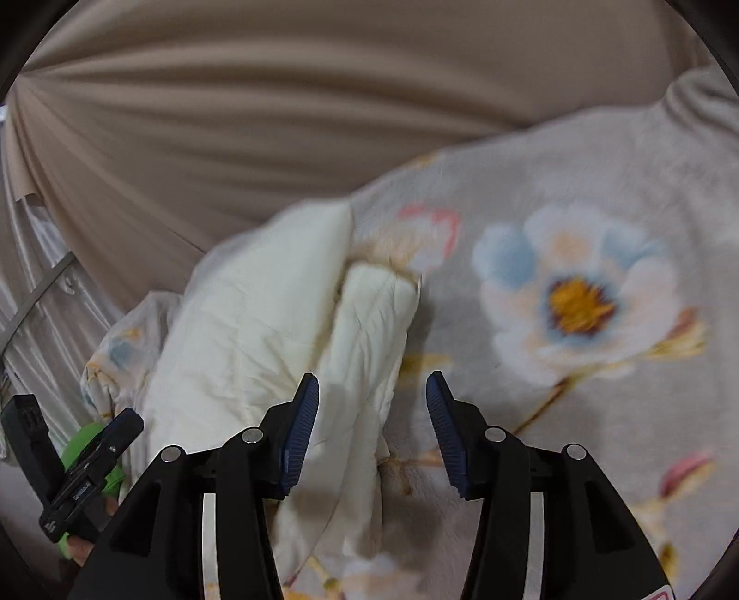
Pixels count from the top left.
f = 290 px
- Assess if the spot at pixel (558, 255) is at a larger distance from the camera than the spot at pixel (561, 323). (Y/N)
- Y
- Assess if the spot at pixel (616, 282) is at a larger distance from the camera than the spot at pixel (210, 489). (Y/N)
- Y
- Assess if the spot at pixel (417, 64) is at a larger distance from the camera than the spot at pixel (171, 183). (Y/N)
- N
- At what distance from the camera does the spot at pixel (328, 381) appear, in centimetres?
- 13.9 cm
